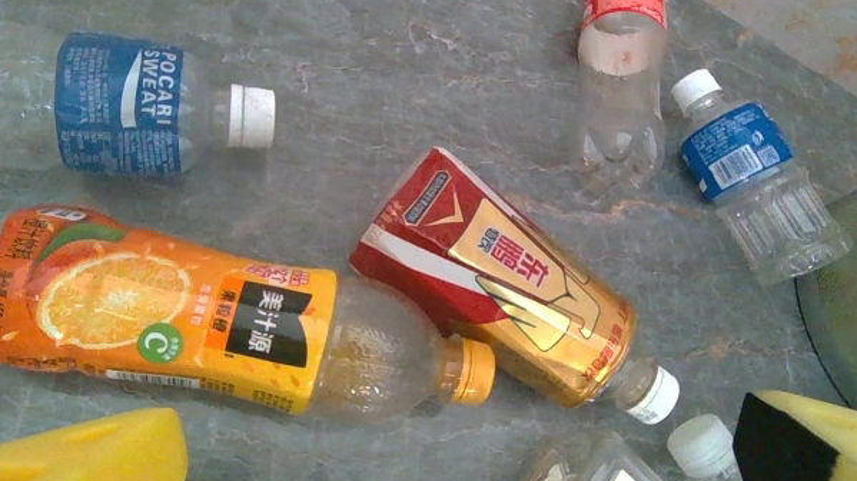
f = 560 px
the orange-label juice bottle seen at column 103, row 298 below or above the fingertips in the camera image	above
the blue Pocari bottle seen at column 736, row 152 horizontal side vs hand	right
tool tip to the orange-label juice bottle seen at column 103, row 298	16.7 centimeters
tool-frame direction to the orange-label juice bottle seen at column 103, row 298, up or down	down
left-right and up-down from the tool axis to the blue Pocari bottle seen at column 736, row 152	right 18.8 centimeters, then down 5.5 centimeters
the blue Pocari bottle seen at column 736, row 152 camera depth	38.0 centimeters
